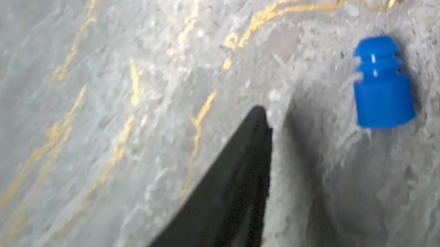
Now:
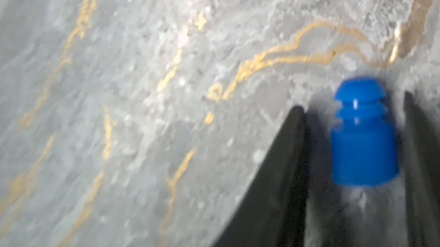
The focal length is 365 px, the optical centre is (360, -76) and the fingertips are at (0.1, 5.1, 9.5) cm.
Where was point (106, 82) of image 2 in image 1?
[130, 36]
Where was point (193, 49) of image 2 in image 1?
[209, 4]
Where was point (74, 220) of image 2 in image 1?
[109, 159]
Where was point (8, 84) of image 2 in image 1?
[39, 43]
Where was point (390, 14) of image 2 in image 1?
out of view
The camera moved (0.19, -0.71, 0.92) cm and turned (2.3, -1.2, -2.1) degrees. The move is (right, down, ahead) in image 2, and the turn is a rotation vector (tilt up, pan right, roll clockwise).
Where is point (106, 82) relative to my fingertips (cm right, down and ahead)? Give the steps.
In image 1: (130, 36)
Lens distortion: small
With the camera's turn undone = (130, 36) rotated by (-2.3, 1.2, 2.1) degrees = (134, 42)
Parallax in y = 42 - 82 = -40 px
Pixels from centre = 42 - (-76) = 118 px
Depth = (focal length × move down - pixels from centre × move ahead) / parallax = (365 × (-0.71) - 118 × 0.92) / (-40) = (-259.15 - 108.56) / (-40) = -367.71 / (-40) = 9.2 cm
Right of the camera ≈ -6.4 cm
Down from the camera ≈ 3.7 cm
Offset = (right, down, depth) - fingertips = (-6.4, 3.7, 9.2) - (0.1, 5.1, 9.5) = (-6.5, -1.4, -0.3) cm
Between the fingers? no
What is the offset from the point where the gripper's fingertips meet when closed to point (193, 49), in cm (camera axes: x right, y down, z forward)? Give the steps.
In image 1: (209, 4)
Lens distortion: small
With the camera's turn undone = (209, 4) rotated by (-2.3, 1.2, 2.1) degrees = (213, 13)
Parallax in y = 13 - 49 = -36 px
Pixels from centre = 13 - (-76) = 89 px
Depth = (focal length × move down - pixels from centre × move ahead) / parallax = (365 × (-0.71) - 89 × 0.92) / (-36) = (-259.15 - 81.88) / (-36) = -341.03 / (-36) = 9.5 cm
Right of the camera ≈ -4.3 cm
Down from the camera ≈ 3.0 cm
Offset = (right, down, depth) - fingertips = (-4.3, 3.0, 9.5) - (0.1, 5.1, 9.5) = (-4.4, -2.1, 0.0) cm
Between the fingers? no
